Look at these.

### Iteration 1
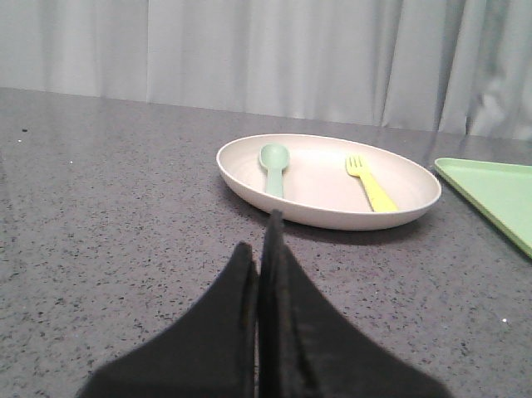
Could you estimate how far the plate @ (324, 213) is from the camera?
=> The distance from the camera to the plate @ (324, 213) comes out to 0.321 m.
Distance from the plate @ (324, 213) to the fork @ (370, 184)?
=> The plate @ (324, 213) lies at a distance from the fork @ (370, 184) of about 0.126 m.
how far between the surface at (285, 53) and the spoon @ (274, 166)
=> A straight line from the surface at (285, 53) to the spoon @ (274, 166) would be 0.342 m long.
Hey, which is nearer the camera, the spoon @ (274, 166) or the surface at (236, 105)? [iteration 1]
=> Of the spoon @ (274, 166) and the surface at (236, 105), the shallower in depth is the spoon @ (274, 166).

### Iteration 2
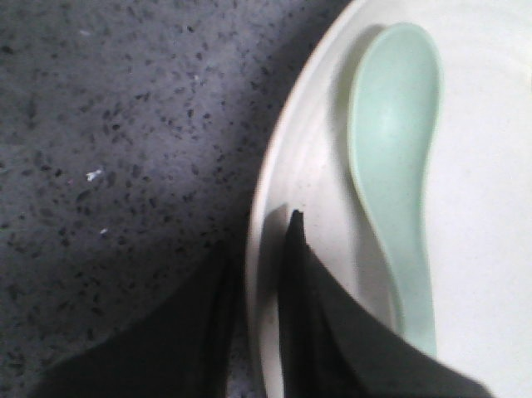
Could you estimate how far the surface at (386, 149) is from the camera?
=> The camera sees the surface at (386, 149) at a depth of 0.138 m.
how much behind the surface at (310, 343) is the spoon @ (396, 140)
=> Depth-wise, the spoon @ (396, 140) exceeds the surface at (310, 343) by 0.060 m.

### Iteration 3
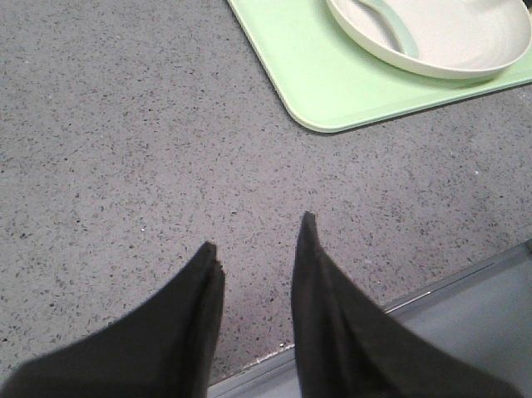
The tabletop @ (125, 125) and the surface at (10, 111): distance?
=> The distance of the tabletop @ (125, 125) from the surface at (10, 111) is about 0.084 m.
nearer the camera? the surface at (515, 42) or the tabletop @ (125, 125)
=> Comparing the surface at (515, 42) with the tabletop @ (125, 125), the nearer to the camera is the tabletop @ (125, 125).
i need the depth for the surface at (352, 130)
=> From where the picture was taken, the surface at (352, 130) is about 0.353 m away.
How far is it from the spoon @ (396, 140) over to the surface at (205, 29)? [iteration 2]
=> The distance from the spoon @ (396, 140) to the surface at (205, 29) is 0.073 m.
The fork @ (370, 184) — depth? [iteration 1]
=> The range from the camera to the fork @ (370, 184) is 0.428 m.
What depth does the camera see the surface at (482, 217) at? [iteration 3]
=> The camera is separated from the surface at (482, 217) by 0.323 m.
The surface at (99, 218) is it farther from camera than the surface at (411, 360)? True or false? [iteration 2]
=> True
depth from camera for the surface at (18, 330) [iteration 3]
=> The surface at (18, 330) has a depth from the camera of 0.234 m.
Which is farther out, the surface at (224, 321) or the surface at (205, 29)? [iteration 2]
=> Depth comparison of the surface at (224, 321) and the surface at (205, 29): the farther is the surface at (205, 29).
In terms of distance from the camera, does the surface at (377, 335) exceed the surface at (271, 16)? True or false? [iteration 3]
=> False
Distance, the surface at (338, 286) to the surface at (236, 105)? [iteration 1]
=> The surface at (338, 286) and the surface at (236, 105) are 0.532 m apart.
